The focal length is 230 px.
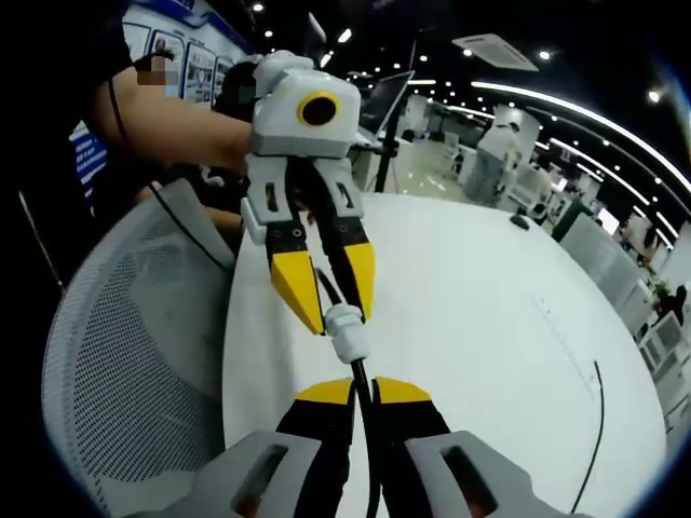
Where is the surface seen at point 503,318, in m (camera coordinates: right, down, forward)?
(0.271, 0.091, 0.344)

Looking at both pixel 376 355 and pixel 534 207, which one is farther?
pixel 534 207

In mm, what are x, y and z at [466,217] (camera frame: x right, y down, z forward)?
(374, -170, 681)

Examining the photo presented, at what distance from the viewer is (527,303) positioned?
38.8 centimetres

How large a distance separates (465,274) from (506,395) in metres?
0.259

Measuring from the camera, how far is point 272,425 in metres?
0.178

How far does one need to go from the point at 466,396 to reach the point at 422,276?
0.734 feet

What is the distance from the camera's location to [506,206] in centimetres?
302.1

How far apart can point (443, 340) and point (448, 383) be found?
0.068 meters

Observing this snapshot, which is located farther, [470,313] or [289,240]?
[470,313]

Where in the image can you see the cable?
[363, 408]

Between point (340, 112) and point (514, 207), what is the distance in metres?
3.852

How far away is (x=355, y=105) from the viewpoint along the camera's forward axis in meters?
0.135

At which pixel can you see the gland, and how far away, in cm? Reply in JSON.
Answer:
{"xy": [346, 331], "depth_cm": 11.5}

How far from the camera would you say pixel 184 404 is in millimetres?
149

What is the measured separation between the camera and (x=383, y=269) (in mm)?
396

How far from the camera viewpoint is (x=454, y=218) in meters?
0.647

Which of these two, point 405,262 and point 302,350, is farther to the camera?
point 405,262

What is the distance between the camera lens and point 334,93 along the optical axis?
122 millimetres
